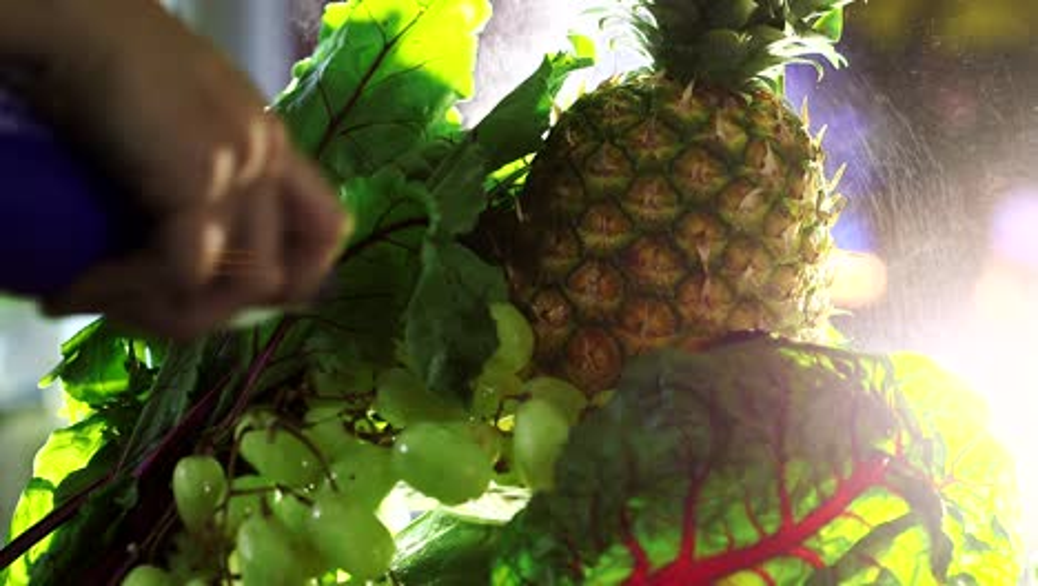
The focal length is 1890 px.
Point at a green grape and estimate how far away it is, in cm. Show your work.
Location: (442, 462)
Endpoints: (395, 445), (489, 482)
Size in the image = sqrt((489 - 395)^2 + (482 - 445)^2) = 101 px
Real size: about 2.5 cm
Distance from the camera = focal length * real size / size in the image = 1890 * 2.5 / 101 = 46.8 cm
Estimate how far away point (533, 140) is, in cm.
57.2
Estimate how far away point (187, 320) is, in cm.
31.5
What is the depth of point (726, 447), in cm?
46.1
